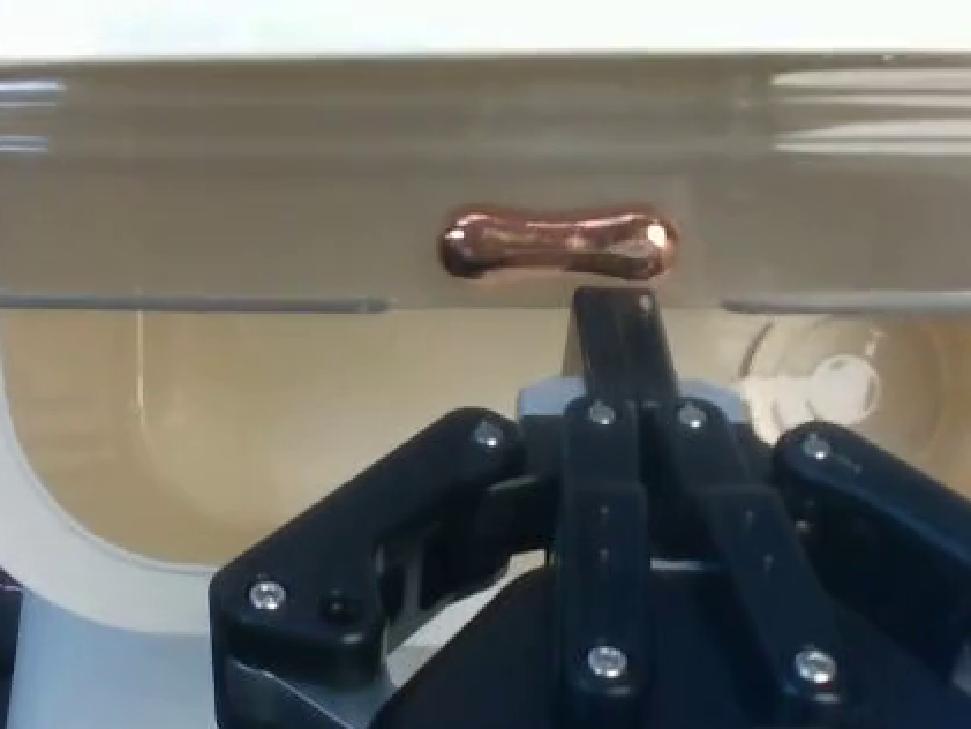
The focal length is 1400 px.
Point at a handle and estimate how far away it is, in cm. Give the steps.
Location: (559, 243)
Endpoints: (556, 213), (556, 271)
Size in pixels = 271 − 213 = 58 px
Actual size ≈ 1.0 cm
Distance = focal length × actual size / size in pixels = 1400 × 1.0 / 58 = 24.1 cm
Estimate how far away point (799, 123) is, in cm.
24.8
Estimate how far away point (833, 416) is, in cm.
50.2
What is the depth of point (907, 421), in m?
0.501
